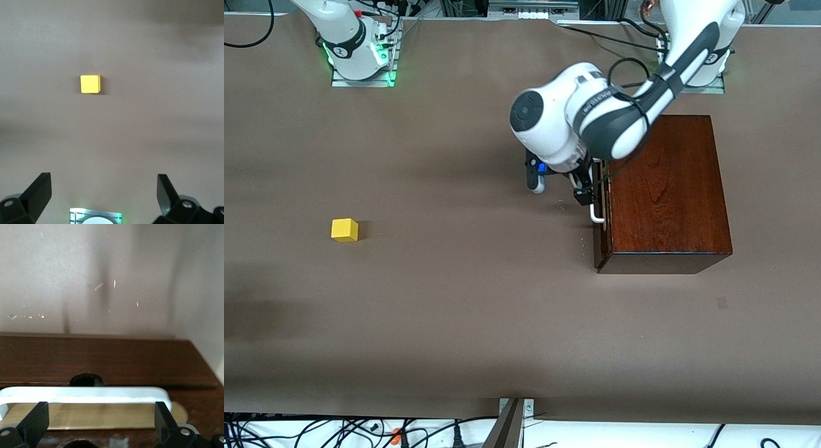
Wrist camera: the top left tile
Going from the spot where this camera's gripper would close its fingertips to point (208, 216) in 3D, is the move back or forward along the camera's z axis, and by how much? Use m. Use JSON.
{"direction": "back", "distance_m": 0.065}

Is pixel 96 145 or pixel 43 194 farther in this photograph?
pixel 96 145

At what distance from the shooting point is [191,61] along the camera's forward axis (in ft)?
1.707

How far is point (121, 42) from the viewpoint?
0.525m

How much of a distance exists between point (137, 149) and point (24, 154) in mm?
400

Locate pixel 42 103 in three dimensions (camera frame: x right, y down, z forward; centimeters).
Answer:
(-22.6, -2.8, 59.2)

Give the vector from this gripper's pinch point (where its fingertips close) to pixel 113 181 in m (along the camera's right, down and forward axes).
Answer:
(0.010, 0.186, 0.475)

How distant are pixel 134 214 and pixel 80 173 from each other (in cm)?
25.6

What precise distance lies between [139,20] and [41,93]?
0.371m

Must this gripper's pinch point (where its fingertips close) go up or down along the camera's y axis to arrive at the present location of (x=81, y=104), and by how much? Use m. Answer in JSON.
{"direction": "up", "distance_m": 0.083}

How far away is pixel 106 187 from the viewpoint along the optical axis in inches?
25.53

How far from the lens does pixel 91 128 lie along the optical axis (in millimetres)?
598

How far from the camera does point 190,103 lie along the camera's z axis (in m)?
0.550

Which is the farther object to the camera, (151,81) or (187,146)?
(187,146)

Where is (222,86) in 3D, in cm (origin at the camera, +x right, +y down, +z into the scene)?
(33.3, -7.8, 52.9)

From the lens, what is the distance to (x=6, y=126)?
0.623 metres

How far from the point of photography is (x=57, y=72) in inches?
22.16

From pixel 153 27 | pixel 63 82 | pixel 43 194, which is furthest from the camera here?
pixel 63 82

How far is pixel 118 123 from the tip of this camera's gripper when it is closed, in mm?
423

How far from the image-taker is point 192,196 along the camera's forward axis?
0.626 meters

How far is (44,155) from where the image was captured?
638 mm

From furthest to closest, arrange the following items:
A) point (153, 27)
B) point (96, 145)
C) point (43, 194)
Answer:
1. point (96, 145)
2. point (153, 27)
3. point (43, 194)

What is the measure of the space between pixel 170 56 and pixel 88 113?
0.305m

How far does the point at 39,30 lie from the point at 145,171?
1.831ft

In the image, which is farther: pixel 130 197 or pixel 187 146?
pixel 130 197

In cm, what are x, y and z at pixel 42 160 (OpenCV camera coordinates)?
(-24.3, 16.9, 64.2)

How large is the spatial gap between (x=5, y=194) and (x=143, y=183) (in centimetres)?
52.4
